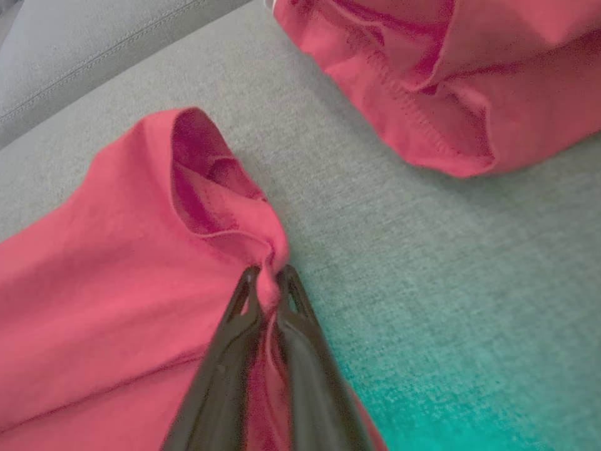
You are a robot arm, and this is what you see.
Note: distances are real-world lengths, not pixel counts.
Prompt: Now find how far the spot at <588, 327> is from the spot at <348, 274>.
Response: 6.4 centimeters

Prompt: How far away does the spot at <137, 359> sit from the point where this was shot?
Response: 9.2 centimeters

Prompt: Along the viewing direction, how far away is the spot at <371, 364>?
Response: 8.8 centimeters

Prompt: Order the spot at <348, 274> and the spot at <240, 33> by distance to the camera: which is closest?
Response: the spot at <348, 274>

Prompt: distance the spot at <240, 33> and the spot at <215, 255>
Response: 17.2 centimeters

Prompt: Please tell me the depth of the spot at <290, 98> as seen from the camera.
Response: 15.4 centimeters

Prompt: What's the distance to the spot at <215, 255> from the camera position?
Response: 10.6 centimeters

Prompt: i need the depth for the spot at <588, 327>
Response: 8.5 centimeters

